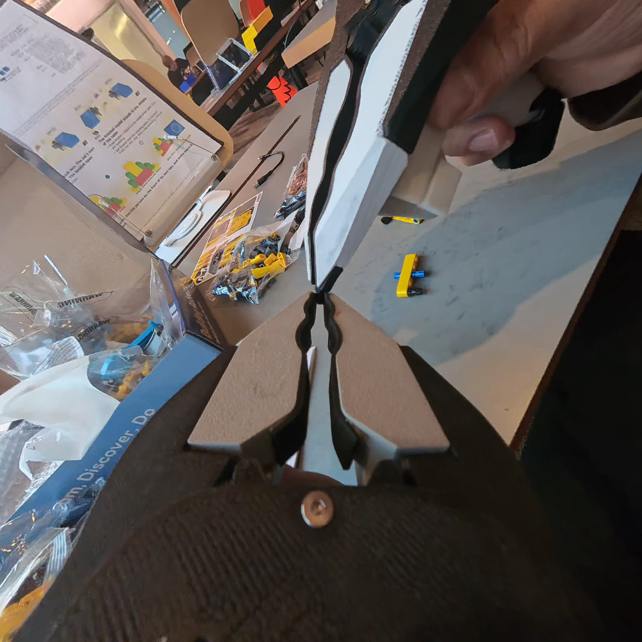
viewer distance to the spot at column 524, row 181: 20 cm
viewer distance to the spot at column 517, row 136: 14 cm
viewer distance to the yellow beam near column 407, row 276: 20 cm
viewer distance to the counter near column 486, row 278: 18 cm
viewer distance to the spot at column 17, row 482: 31 cm
